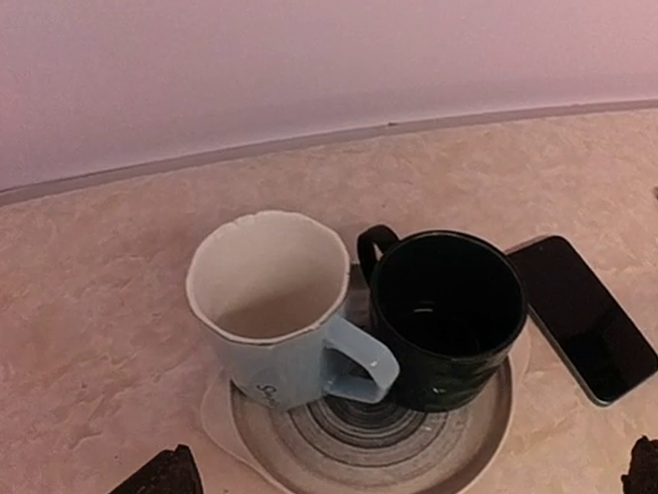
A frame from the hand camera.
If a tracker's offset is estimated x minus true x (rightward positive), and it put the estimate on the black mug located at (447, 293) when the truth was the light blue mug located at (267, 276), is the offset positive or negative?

positive

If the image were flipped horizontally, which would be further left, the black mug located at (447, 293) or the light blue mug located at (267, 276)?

the black mug

